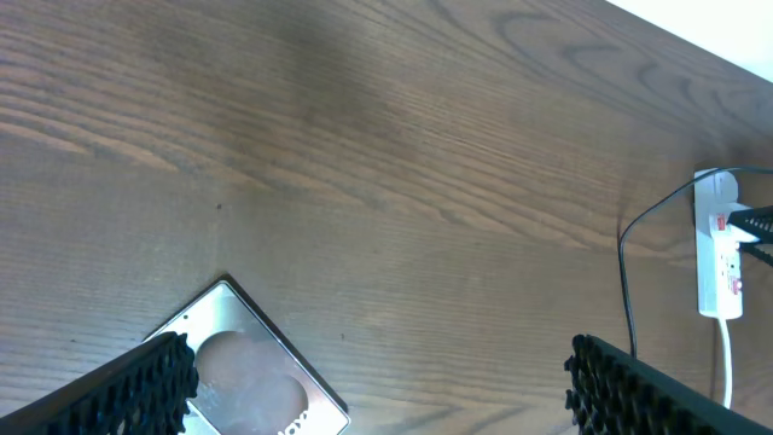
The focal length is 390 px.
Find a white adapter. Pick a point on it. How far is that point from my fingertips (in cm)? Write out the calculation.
Where the fingertips would meet: pixel (385, 357), depth ≈ 9.5 cm
White adapter: pixel (720, 236), depth ≈ 53.5 cm
Forward = object depth − fingertip depth = 53.5 − 9.5 = 44.0 cm
Right of the fingertips ≈ 45.7 cm
Down from the fingertips ≈ -0.9 cm
Distance = √(forward² + right² + down²) = √(44.0² + 45.7² + (-0.9)²) = 63.4 cm
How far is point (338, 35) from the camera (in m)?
0.39
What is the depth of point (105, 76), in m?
0.30
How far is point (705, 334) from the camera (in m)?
0.54
